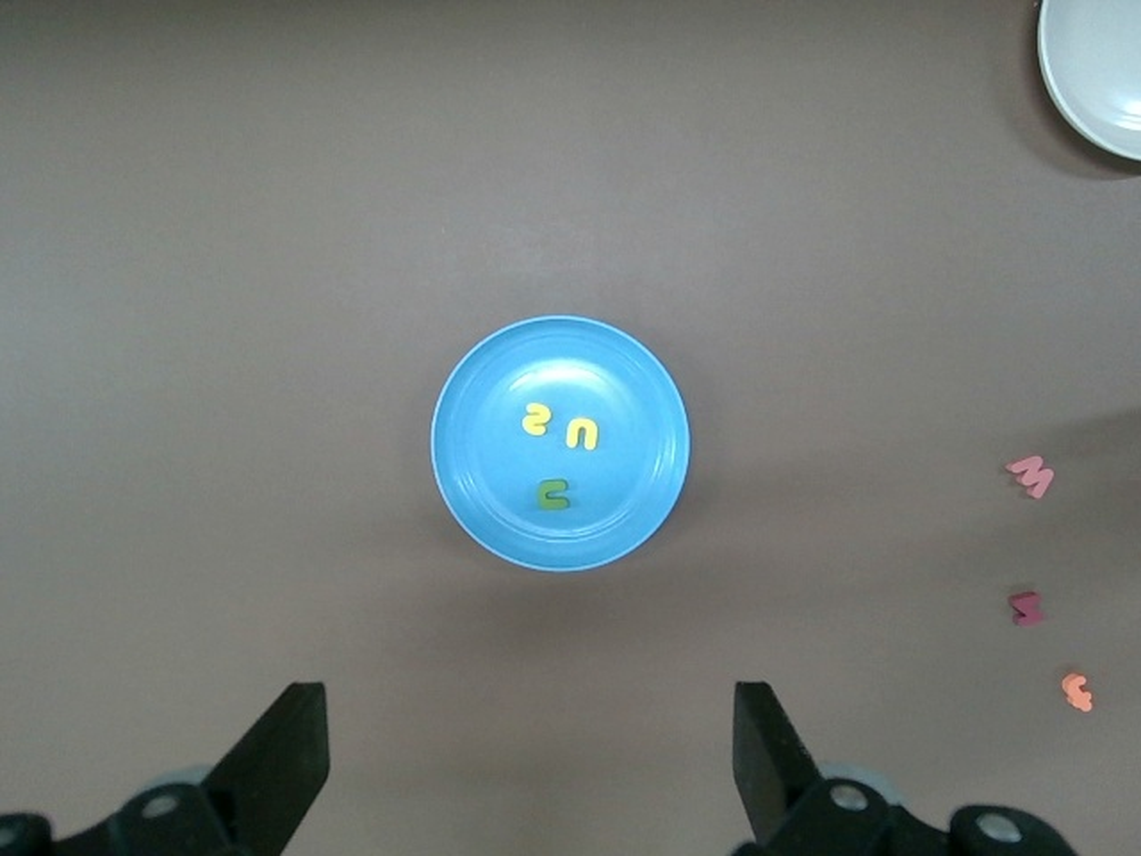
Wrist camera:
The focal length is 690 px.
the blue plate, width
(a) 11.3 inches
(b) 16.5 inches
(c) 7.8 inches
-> (c)
